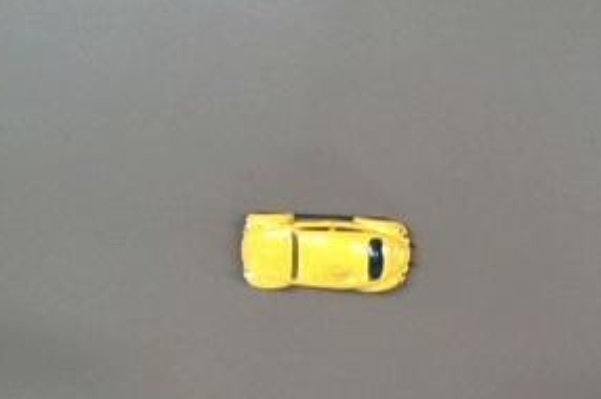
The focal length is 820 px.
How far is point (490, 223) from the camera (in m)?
0.517
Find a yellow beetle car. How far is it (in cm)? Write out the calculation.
Pixel: (316, 250)
Edges: (242, 249), (410, 256)
Apparent size = sqrt((410 - 242)^2 + (256 - 249)^2) = 168 px
Actual size ≈ 10.4 cm
Distance = focal length * actual size / apparent size = 820 * 10.4 / 168 = 50.8 cm
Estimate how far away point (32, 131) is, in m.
0.522
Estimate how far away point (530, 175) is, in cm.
50.9
